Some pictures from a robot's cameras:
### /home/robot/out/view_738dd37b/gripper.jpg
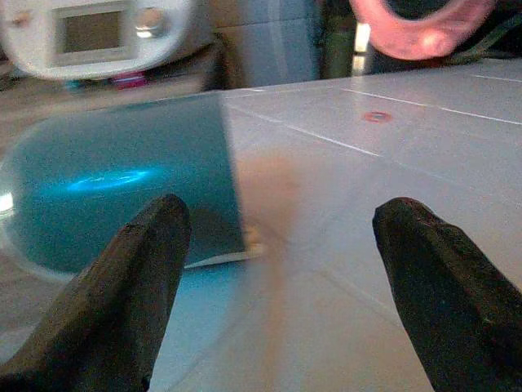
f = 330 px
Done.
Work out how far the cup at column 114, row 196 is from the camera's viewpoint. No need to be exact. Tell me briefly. 12 cm.
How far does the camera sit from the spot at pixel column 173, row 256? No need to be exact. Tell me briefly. Around 9 cm.
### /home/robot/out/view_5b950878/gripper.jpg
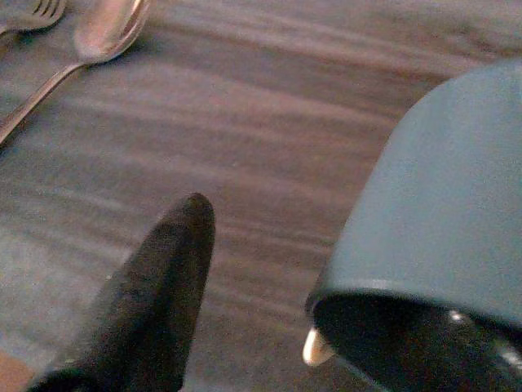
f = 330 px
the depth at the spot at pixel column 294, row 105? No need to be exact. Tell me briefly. 18 cm.
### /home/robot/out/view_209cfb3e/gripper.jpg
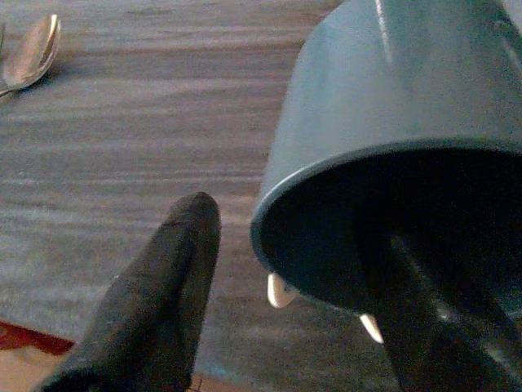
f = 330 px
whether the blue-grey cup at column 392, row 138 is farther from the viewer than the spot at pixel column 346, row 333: nope
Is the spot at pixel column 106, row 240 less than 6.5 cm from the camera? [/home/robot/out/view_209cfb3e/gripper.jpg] nope
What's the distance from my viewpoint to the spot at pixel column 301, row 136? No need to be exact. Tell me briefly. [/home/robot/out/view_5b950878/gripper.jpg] It's about 17 cm away.
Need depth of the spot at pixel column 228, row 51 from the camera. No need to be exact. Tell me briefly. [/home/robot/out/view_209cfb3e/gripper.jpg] That's 24 cm.
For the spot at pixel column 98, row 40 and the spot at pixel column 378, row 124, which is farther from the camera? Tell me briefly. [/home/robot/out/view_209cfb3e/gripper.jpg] Probably the spot at pixel column 98, row 40.
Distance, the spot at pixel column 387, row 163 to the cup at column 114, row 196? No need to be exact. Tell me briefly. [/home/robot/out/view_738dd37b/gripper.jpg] The distance is about 19 cm.
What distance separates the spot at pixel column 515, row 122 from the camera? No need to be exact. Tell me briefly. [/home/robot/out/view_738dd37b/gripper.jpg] Approximately 27 cm.
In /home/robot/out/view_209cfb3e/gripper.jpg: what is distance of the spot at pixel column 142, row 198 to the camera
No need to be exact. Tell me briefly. 16 cm from the camera.
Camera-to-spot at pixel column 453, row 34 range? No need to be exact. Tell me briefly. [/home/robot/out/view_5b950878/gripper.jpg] Roughly 23 cm from the viewpoint.
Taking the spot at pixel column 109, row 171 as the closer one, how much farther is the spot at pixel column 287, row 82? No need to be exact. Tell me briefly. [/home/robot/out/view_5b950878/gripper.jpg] Roughly 4 cm farther from the camera.
